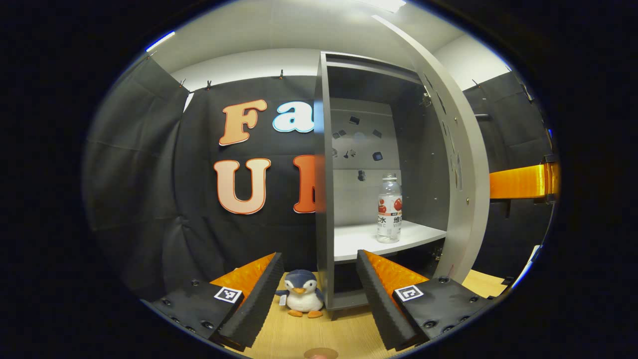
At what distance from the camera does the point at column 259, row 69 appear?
82.0 cm
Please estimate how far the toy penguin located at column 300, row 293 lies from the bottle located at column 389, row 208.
36.8 cm
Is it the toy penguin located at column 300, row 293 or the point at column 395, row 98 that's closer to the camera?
the toy penguin located at column 300, row 293
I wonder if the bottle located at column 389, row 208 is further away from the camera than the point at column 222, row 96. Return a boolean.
false
